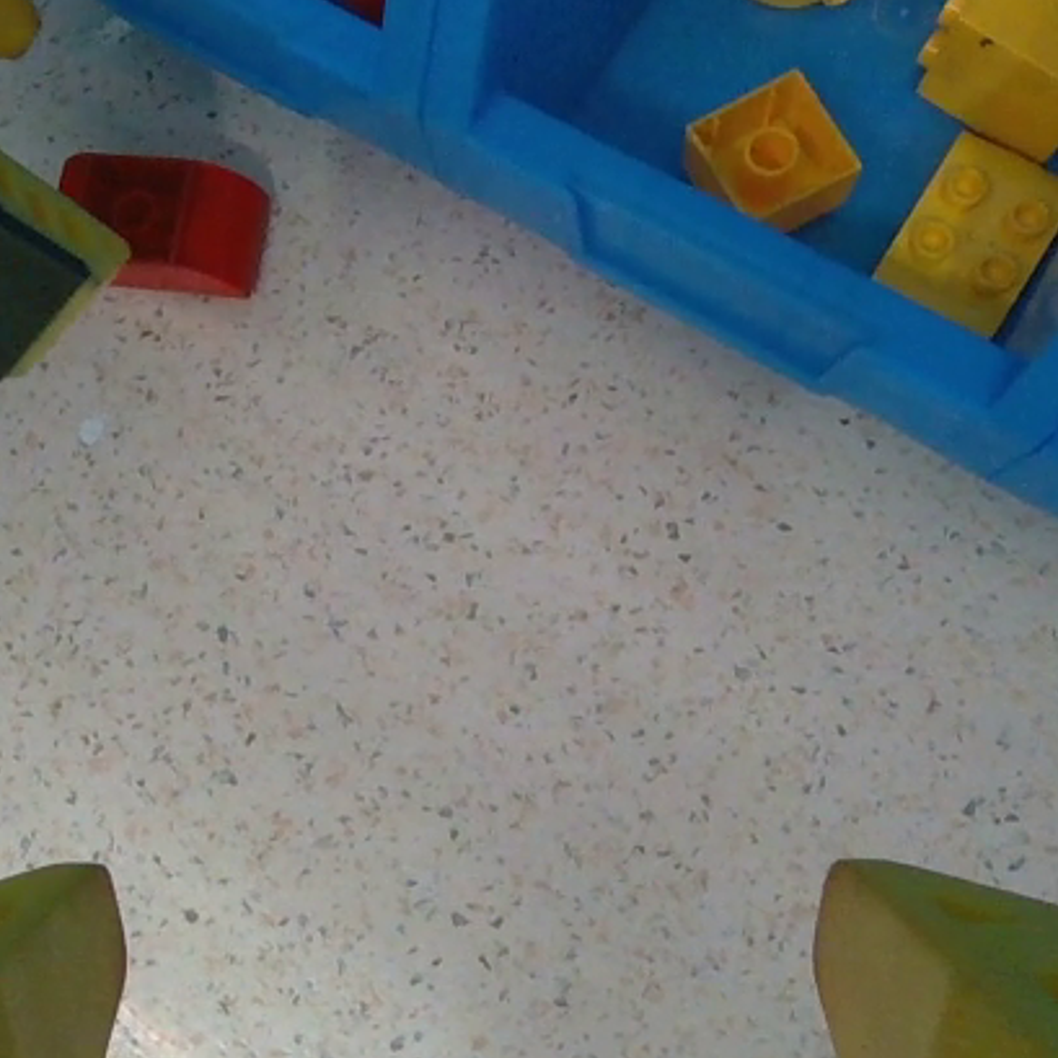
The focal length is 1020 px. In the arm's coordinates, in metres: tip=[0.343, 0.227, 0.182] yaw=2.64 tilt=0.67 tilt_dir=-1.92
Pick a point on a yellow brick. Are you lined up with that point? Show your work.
Yellow brick: pixel (1030, 47)
Where the gripper would land if lowered straight down: (543, 808)
Gap right in the picture ≈ 0.123 m
Gap up in the picture ≈ 0.176 m
Picture right, in the arm's axes = (cos(yaw), sin(yaw)) = (cos(2.64), sin(2.64)) = (-0.877, 0.481)
Picture up, in the arm's axes = (-sin(yaw), cos(yaw)) = (-0.481, -0.877)
Move = gap right · picture right + gap up · picture up = 0.123 · (-0.877, 0.481) + 0.176 · (-0.481, -0.877) = (-0.193, -0.095) m
Target = tip + move = (0.343, 0.227) + (-0.193, -0.095) = (0.150, 0.132) m
Distance to move = √((-0.193)² + (-0.095)²) = 0.215 m
Lined up (within 0.02 m)? 0.215 ≥ 0.02, so no
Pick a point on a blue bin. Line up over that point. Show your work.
Blue bin: pixel (541, 60)
Where the gripper would land if lowered straight down: (543, 808)
Gap right in the picture ≈ 0.007 m
Gap up in the picture ≈ 0.178 m
Picture right, in the arm's axes = (cos(yaw), sin(yaw)) = (cos(2.64), sin(2.64)) = (-0.877, 0.481)
Picture up, in the arm's axes = (-sin(yaw), cos(yaw)) = (-0.481, -0.877)
Move = gap right · picture right + gap up · picture up = 0.007 · (-0.877, 0.481) + 0.178 · (-0.481, -0.877) = (-0.092, -0.153) m
Target = tip + move = (0.343, 0.227) + (-0.092, -0.153) = (0.251, 0.074) m
Distance to move = √((-0.092)² + (-0.153)²) = 0.179 m
Lined up already (within 0.02 m)? 0.179 ≥ 0.02, so no
